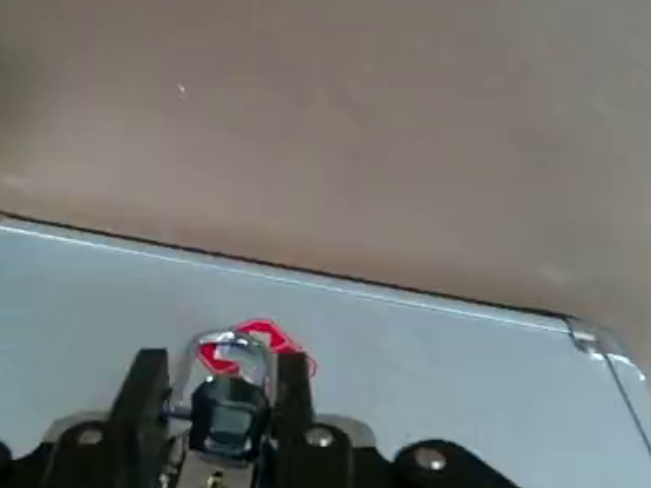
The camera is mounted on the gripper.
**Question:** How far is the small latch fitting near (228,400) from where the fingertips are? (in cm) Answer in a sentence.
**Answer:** Measured at the fingertips, my distance to the small latch fitting near (228,400) is 2.4 centimetres.

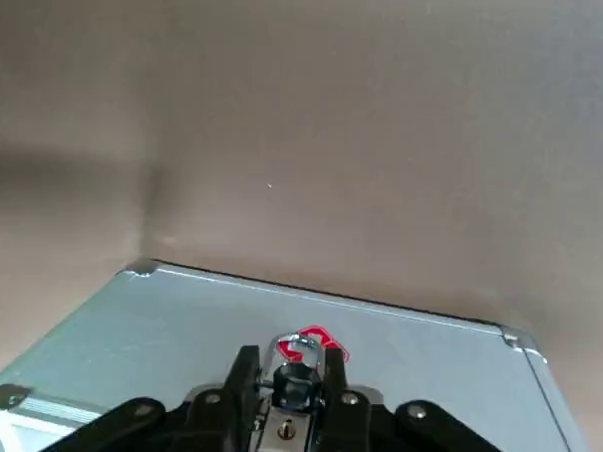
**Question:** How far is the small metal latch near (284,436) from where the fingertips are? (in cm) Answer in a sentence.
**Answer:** Measured at the fingertips, my distance to the small metal latch near (284,436) is 3.5 centimetres.

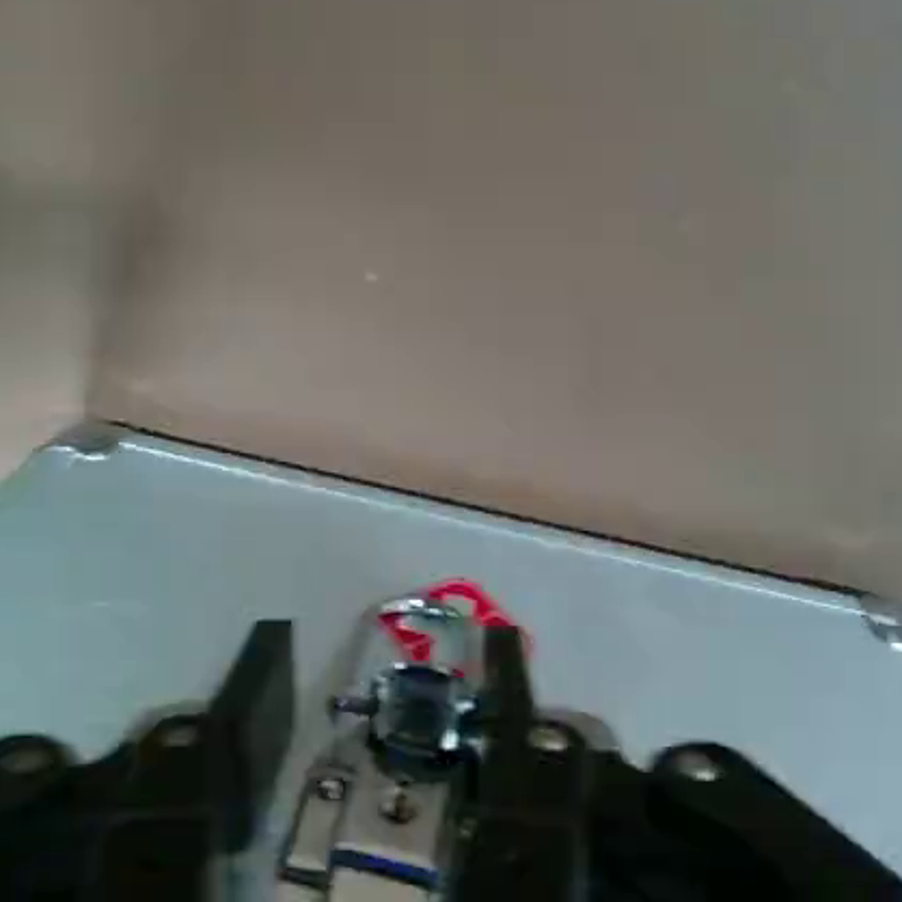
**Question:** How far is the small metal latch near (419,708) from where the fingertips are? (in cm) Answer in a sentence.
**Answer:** Measured at the fingertips, my distance to the small metal latch near (419,708) is 1.0 centimetres.

